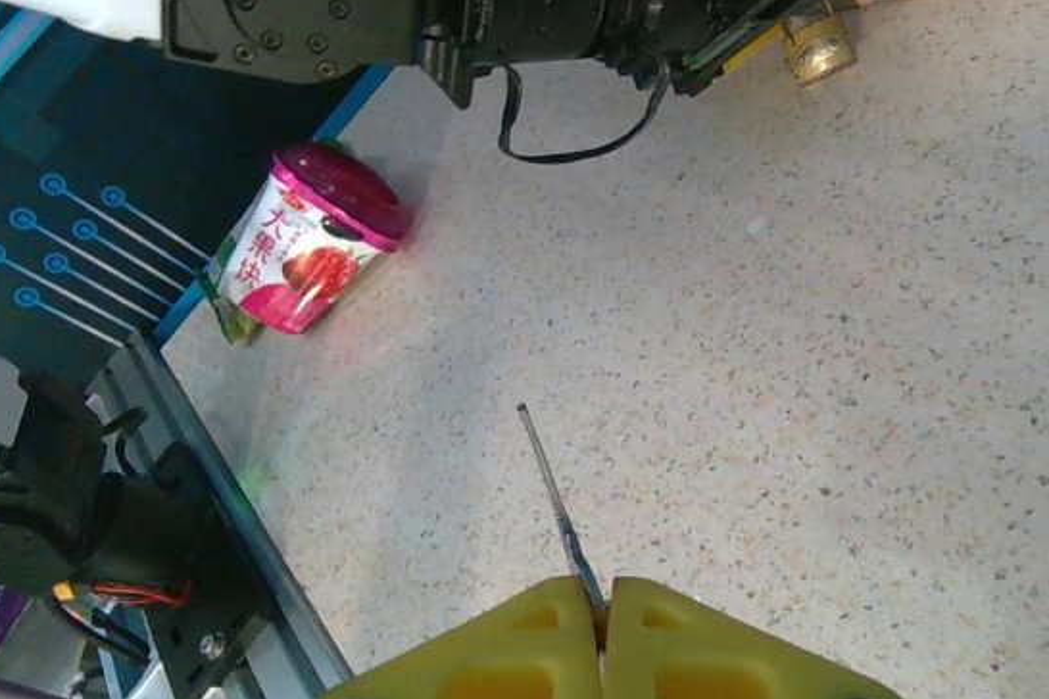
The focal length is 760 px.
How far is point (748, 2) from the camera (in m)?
0.28
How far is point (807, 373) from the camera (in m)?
0.30
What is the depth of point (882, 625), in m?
0.24
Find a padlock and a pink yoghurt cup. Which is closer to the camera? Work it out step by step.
Padlock: at (817, 52), depth ≈ 37.4 cm
Pink yoghurt cup: at (302, 239), depth ≈ 47.6 cm
Compare the depths: 37.4 < 47.6
Closer to the camera: padlock
